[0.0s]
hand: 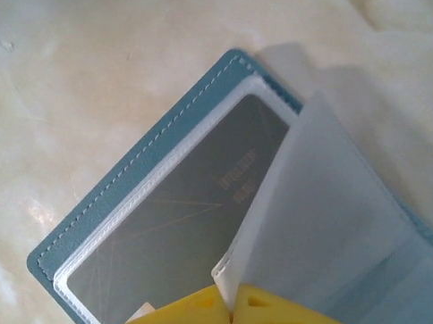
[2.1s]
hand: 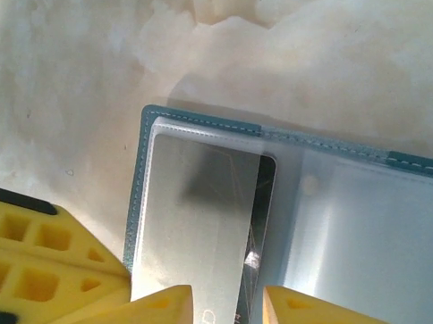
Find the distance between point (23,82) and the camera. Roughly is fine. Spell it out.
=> Two hundred twenty-seven millimetres.
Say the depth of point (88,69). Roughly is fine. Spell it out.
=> One hundred eighty-seven millimetres.
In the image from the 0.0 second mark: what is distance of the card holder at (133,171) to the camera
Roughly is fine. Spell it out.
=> One hundred nineteen millimetres.
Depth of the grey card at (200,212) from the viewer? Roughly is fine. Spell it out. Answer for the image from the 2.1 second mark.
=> One hundred thirty-seven millimetres.
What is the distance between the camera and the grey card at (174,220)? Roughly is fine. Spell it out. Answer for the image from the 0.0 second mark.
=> One hundred thirteen millimetres.
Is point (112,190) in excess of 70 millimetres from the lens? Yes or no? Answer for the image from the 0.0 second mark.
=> Yes.
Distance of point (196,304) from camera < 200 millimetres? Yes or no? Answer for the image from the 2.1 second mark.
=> Yes.
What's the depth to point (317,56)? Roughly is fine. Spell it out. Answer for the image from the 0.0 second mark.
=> One hundred twenty-one millimetres.
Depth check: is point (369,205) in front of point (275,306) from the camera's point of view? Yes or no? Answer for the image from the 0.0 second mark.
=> No.
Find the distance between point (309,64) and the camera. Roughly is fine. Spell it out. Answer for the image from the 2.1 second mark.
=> One hundred seventeen millimetres.
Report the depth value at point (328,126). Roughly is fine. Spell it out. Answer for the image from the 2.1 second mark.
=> One hundred thirteen millimetres.
